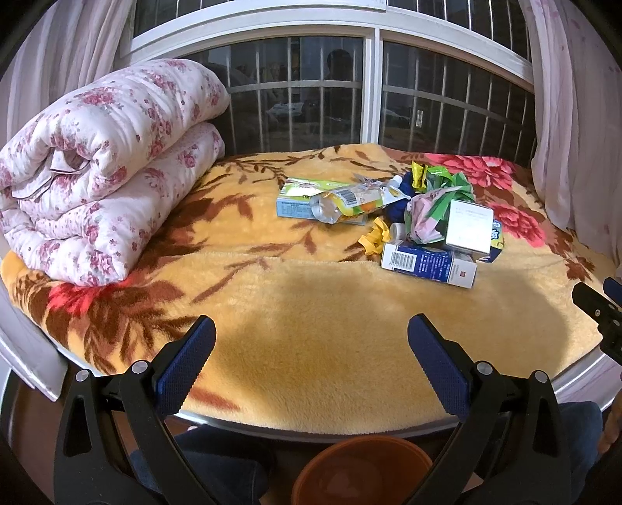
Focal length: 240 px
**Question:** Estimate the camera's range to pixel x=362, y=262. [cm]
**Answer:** 28.9 centimetres.

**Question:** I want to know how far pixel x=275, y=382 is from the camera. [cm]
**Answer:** 16.9 centimetres.

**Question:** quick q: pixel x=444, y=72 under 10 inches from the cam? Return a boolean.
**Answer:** False

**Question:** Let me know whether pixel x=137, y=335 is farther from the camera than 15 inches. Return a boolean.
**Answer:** False

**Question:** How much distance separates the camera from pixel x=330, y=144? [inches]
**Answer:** 31.4 inches.

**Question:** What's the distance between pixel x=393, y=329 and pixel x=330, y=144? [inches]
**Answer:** 29.5 inches.

